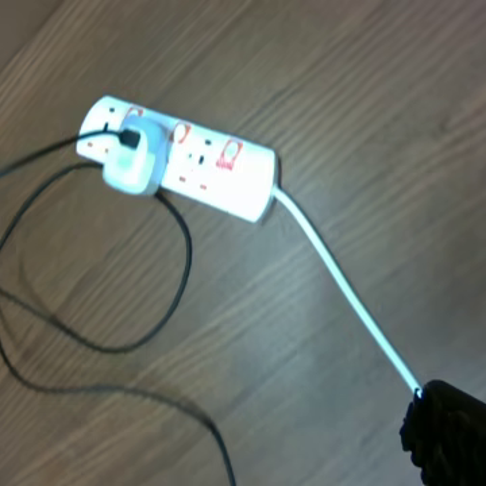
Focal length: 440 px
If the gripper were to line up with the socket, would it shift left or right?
Right.
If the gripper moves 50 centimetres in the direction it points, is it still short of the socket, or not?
Nope.
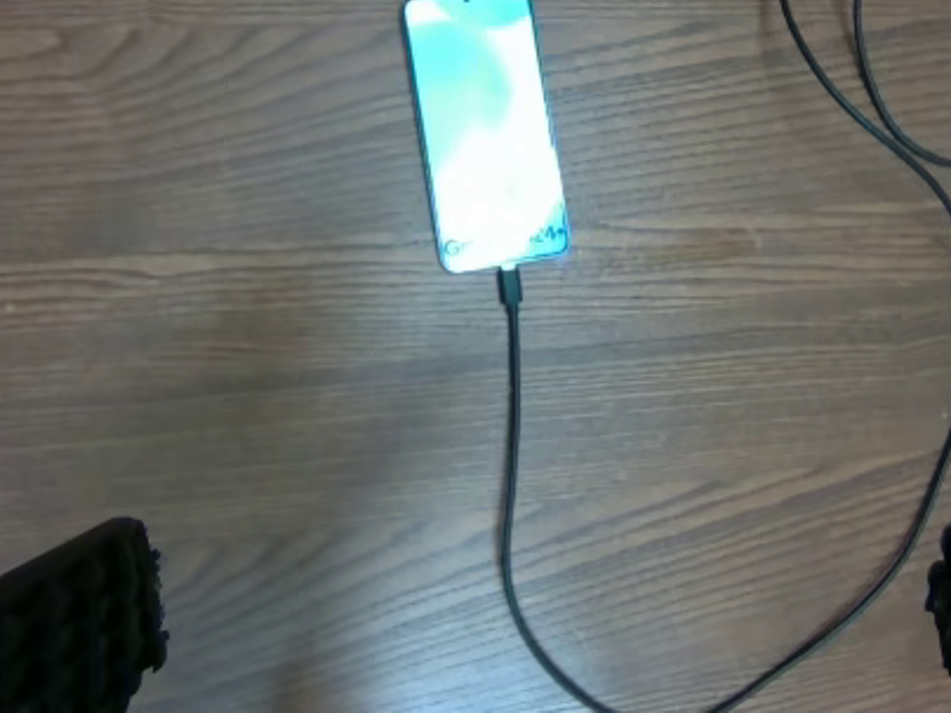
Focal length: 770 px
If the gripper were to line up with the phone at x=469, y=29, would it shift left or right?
Left.
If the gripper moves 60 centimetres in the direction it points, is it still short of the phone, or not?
Nope.
